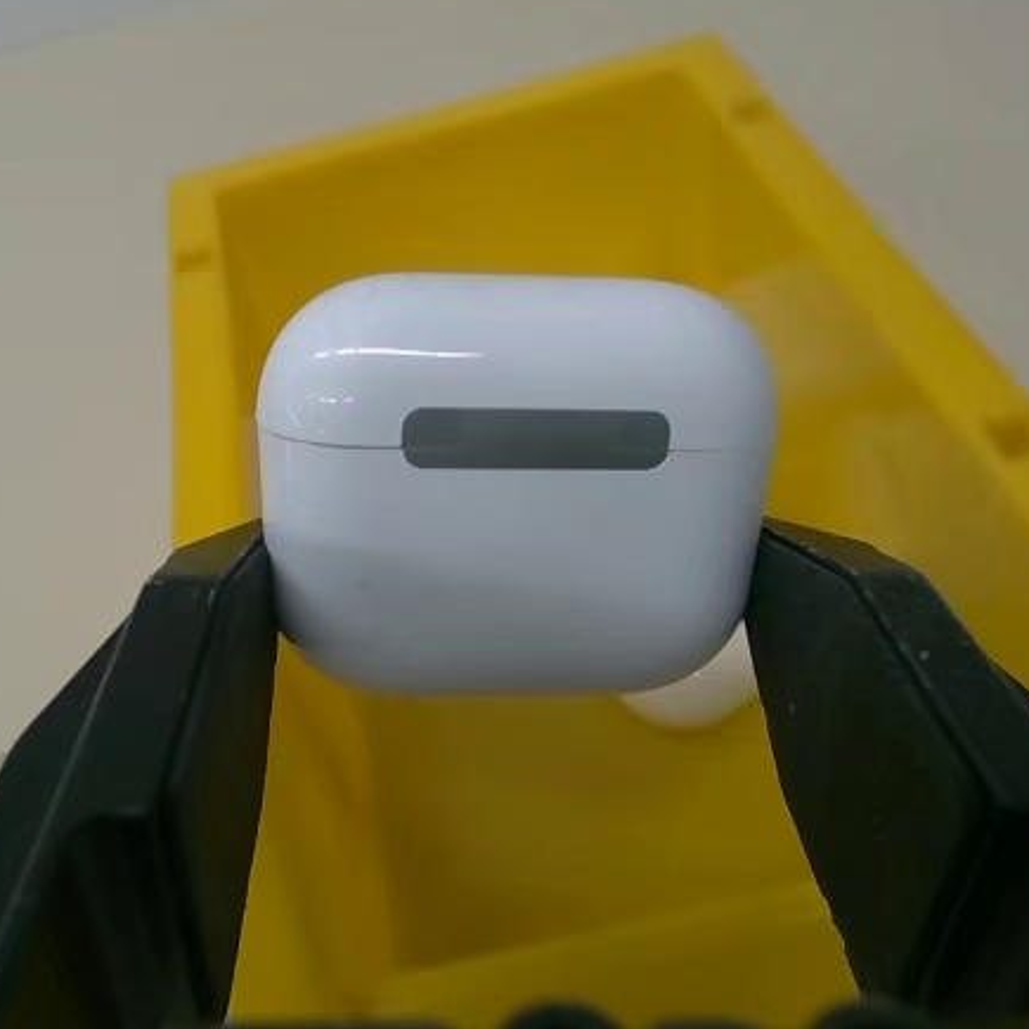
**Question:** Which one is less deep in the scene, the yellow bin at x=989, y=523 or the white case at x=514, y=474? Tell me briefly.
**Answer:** The white case is closer.

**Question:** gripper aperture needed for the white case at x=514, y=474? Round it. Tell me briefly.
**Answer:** roughly 5 centimeters

